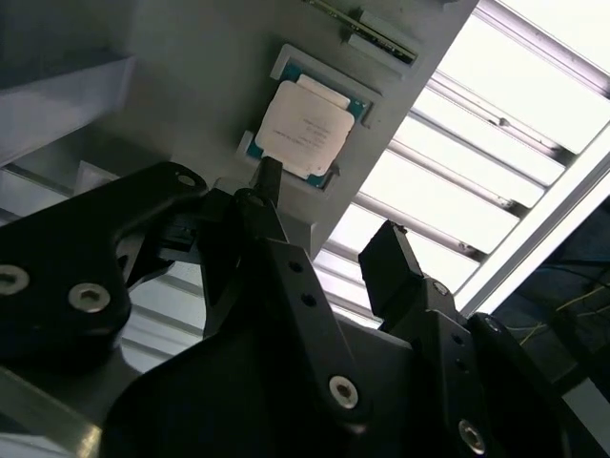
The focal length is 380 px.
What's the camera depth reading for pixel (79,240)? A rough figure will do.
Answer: about 7 centimeters
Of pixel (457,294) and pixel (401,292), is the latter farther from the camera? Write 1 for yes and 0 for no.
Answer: 0
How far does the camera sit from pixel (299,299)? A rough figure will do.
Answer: about 8 centimeters
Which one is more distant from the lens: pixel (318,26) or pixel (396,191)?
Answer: pixel (396,191)
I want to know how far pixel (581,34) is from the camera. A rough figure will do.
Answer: about 19 centimeters
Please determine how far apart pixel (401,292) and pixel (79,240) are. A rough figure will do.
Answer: about 9 centimeters
